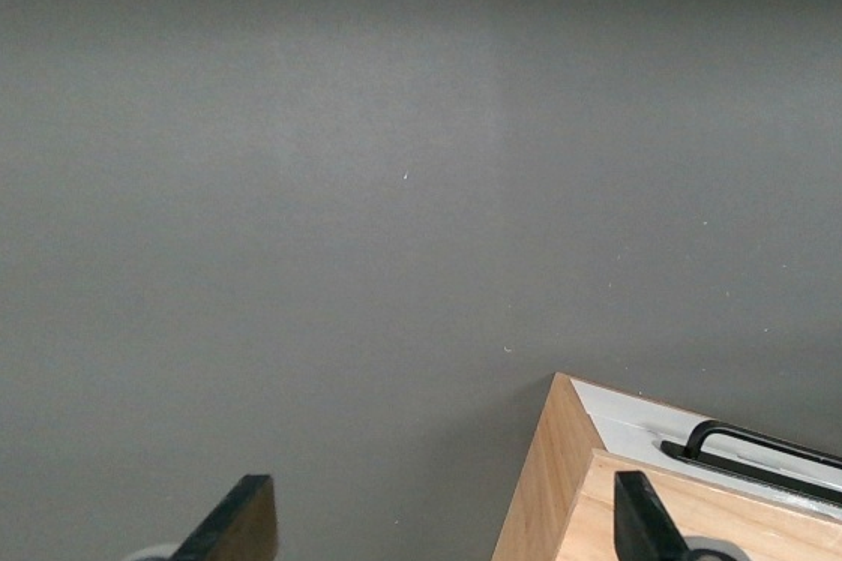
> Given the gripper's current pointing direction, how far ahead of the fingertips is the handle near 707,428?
28.5 centimetres ahead.
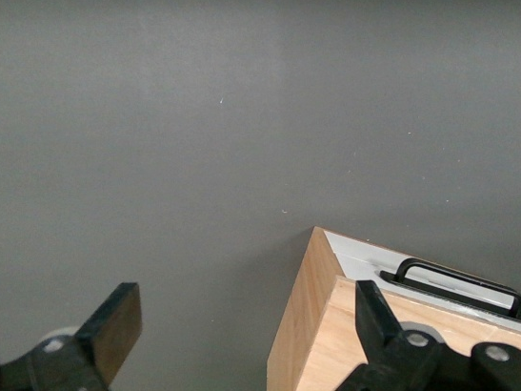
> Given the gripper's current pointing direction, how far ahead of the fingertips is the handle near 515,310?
28.3 centimetres ahead.
